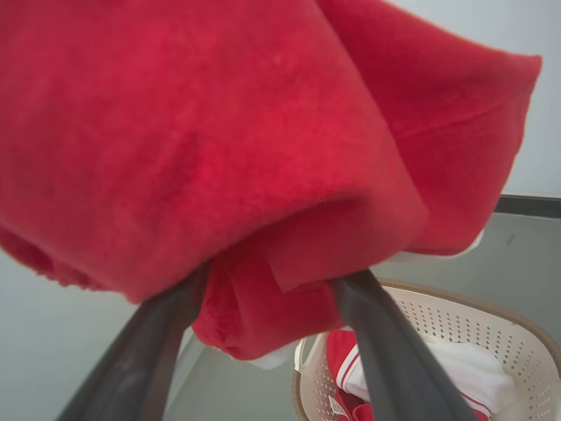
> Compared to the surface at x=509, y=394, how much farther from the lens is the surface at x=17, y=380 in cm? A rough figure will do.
14 cm
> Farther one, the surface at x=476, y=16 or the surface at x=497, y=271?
the surface at x=497, y=271
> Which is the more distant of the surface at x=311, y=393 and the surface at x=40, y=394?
the surface at x=40, y=394
